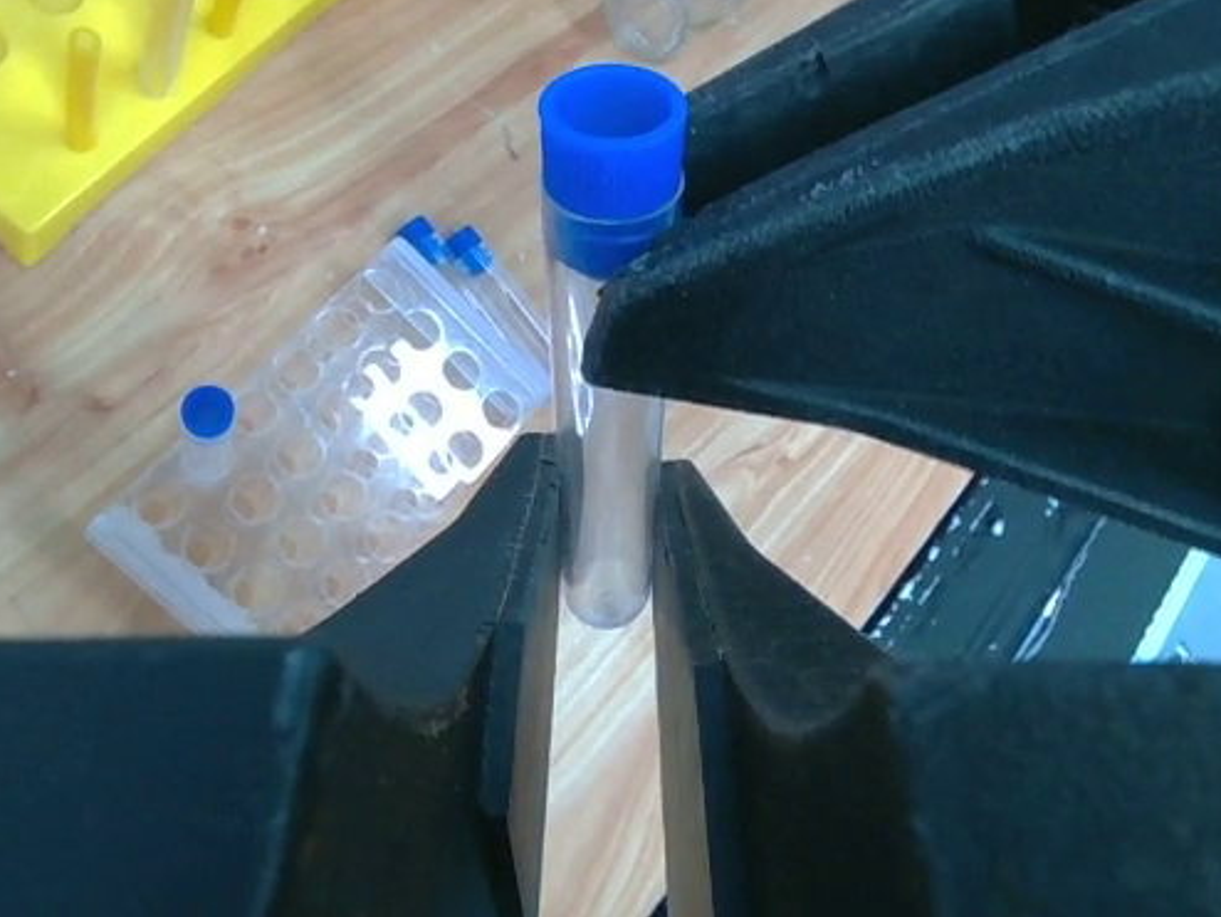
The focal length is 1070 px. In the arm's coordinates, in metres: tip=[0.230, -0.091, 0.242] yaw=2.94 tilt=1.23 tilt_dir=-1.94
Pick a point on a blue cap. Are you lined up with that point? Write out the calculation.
Blue cap: pixel (203, 409)
Spot straight below the gripper: (606, 472)
Offset right in the picture ≈ -0.048 m
Offset up in the picture ≈ 0.037 m
Picture right, in the arm's axes = (cos(yaw), sin(yaw)) = (cos(2.94), sin(2.94)) = (-0.980, 0.200)
Picture up, in the arm's axes = (-sin(yaw), cos(yaw)) = (-0.200, -0.980)
Move = offset right × picture right + offset up × picture up = -0.048 × (-0.980, 0.200) + 0.037 × (-0.200, -0.980) = (0.040, -0.046) m
Target = tip + move = (0.230, -0.091) + (0.040, -0.046) = (0.270, -0.137) m
Length of the move = √(0.040² + (-0.046)²) = 0.061 m
Lined up (within 0.02 m)? 0.061 ≥ 0.02, so no
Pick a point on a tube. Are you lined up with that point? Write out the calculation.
Tube: pixel (611, 107)
Spot straight below the gripper: (606, 472)
Offset right in the picture ≈ -0.027 m
Offset up in the picture ≈ 0.019 m
Picture right, in the arm's axes = (cos(yaw), sin(yaw)) = (cos(2.94), sin(2.94)) = (-0.980, 0.200)
Picture up, in the arm's axes = (-sin(yaw), cos(yaw)) = (-0.200, -0.980)
Move = offset right × picture right + offset up × picture up = -0.027 × (-0.980, 0.200) + 0.019 × (-0.200, -0.980) = (0.023, -0.024) m
Target = tip + move = (0.230, -0.091) + (0.023, -0.024) = (0.253, -0.115) m
Length of the move = √(0.023² + (-0.024)²) = 0.033 m
Lined up (within 0.02 m)? 0.033 ≥ 0.02, so no
